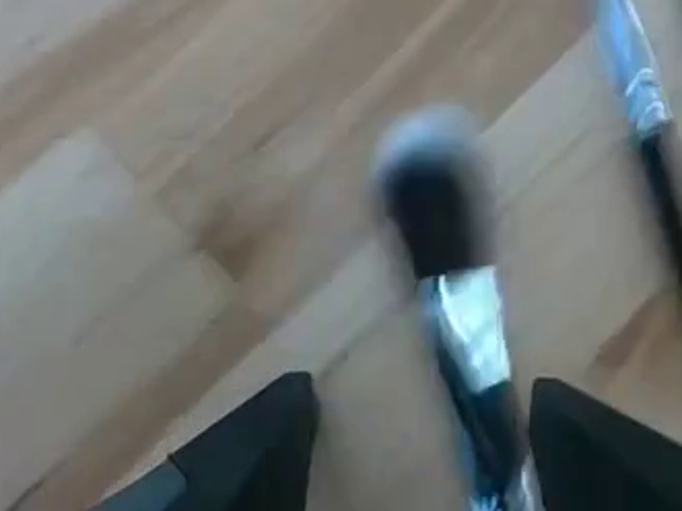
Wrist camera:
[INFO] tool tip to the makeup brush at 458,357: 1.1 centimeters
